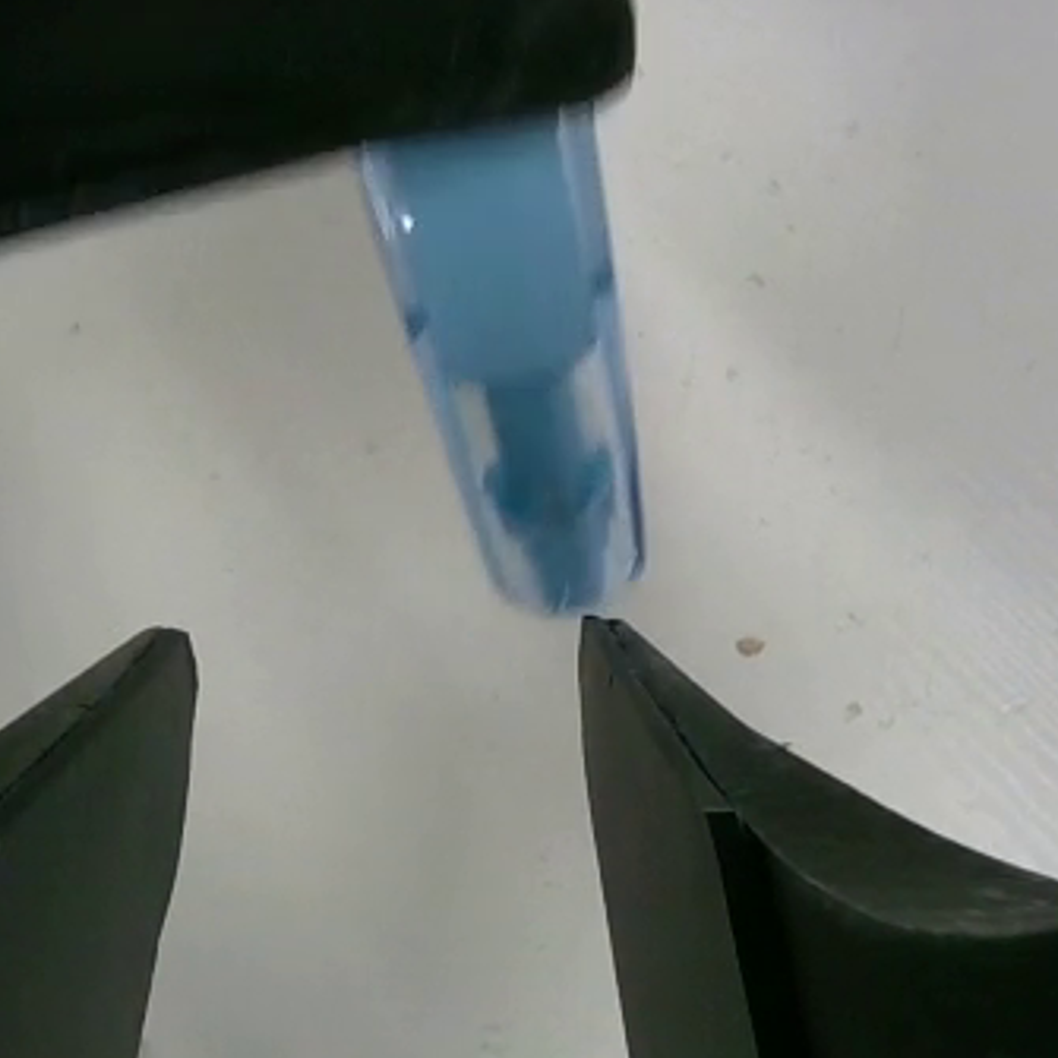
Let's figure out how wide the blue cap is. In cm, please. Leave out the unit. 2.4
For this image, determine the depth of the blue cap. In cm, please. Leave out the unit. 13.6
